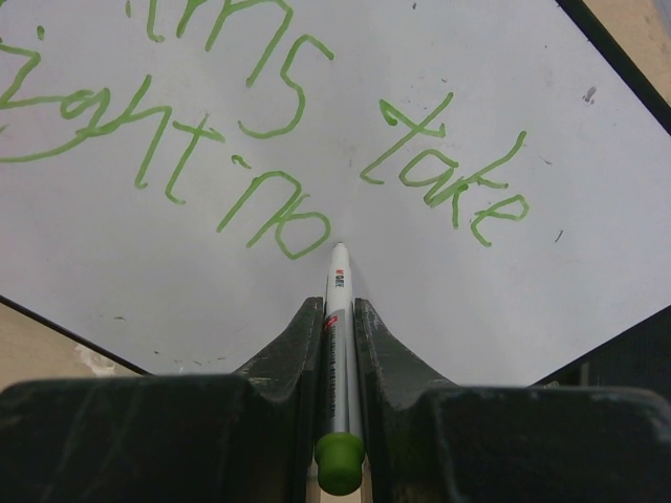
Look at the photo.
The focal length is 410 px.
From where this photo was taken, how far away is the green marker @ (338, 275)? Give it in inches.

Approximately 6.1 inches.

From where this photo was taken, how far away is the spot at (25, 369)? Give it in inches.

Approximately 10.8 inches.

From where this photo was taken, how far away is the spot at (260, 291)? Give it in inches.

Approximately 8.6 inches.

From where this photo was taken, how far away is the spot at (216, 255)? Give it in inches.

Approximately 8.2 inches.

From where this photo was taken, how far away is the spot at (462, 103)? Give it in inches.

Approximately 6.4 inches.

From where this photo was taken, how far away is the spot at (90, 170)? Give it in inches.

Approximately 7.4 inches.

